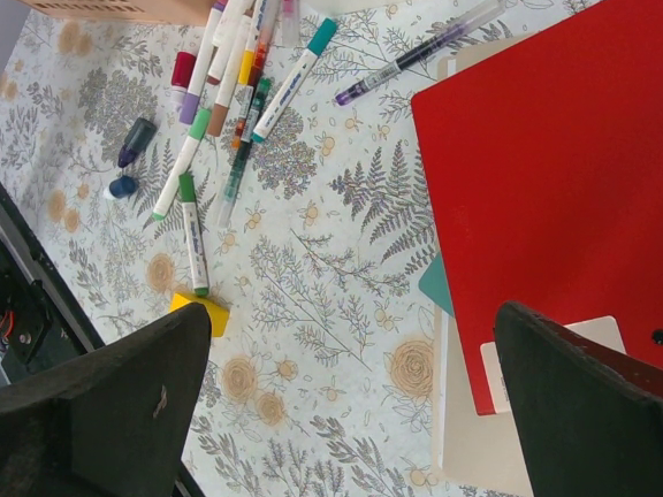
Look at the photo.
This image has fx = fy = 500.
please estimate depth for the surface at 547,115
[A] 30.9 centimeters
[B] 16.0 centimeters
[A] 30.9 centimeters
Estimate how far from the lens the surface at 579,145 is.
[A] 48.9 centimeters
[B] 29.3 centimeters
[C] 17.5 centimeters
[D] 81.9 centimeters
[B] 29.3 centimeters
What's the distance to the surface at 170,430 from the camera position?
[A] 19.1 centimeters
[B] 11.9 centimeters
[B] 11.9 centimeters
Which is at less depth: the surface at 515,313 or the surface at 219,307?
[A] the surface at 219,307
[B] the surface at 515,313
[B] the surface at 515,313
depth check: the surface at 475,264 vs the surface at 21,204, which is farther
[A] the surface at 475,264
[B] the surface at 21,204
[B] the surface at 21,204
